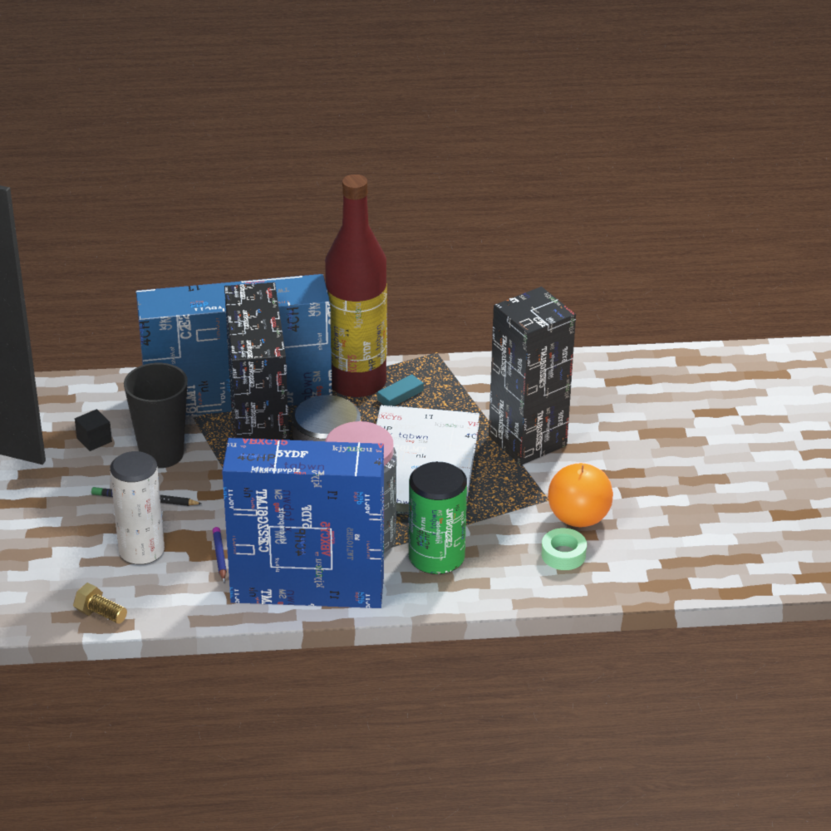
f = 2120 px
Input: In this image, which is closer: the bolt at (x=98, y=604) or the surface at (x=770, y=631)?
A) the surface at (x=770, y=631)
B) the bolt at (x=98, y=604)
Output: B) the bolt at (x=98, y=604)
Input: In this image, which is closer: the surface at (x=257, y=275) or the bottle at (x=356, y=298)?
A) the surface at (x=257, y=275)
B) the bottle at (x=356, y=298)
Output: B) the bottle at (x=356, y=298)
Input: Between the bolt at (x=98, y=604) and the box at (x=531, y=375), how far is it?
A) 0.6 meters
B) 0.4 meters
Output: A) 0.6 meters
